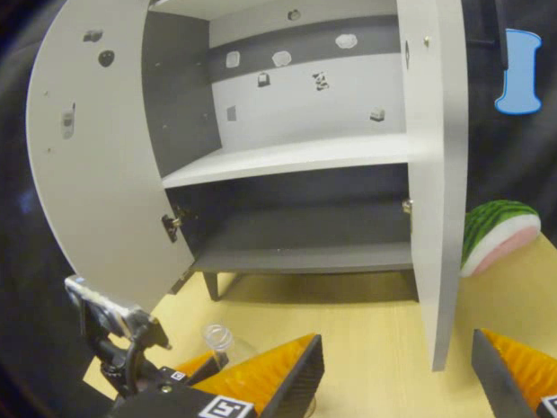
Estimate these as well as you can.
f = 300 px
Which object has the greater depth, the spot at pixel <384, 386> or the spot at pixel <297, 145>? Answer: The spot at pixel <297, 145>.
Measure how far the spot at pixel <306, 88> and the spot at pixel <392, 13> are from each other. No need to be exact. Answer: 29 cm.
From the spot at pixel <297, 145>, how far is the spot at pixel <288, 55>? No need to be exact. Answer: 27 cm.
